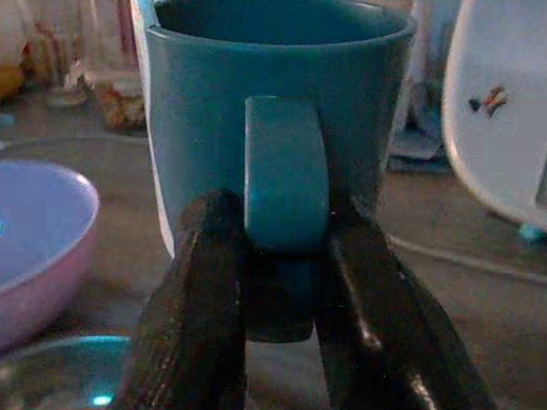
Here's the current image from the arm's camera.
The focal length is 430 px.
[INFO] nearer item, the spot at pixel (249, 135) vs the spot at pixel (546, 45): The spot at pixel (249, 135).
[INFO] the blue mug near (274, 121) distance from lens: 0.09 m.
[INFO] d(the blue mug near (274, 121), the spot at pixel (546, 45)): 0.30 m.
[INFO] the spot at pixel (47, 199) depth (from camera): 0.25 m.
